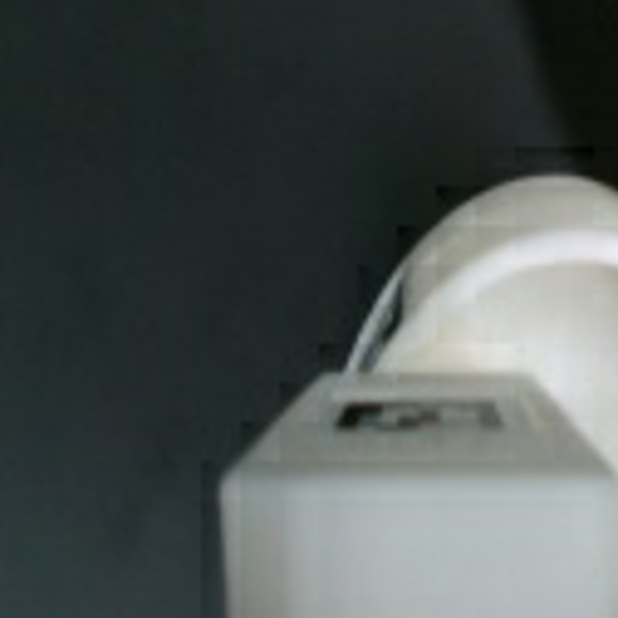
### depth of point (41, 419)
7.2 in

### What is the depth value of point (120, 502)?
7.2 in

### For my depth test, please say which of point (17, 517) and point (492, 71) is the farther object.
Point (17, 517)

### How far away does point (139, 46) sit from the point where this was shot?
6.6 in

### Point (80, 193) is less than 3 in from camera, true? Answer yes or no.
No

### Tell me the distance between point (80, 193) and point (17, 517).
1.9 in

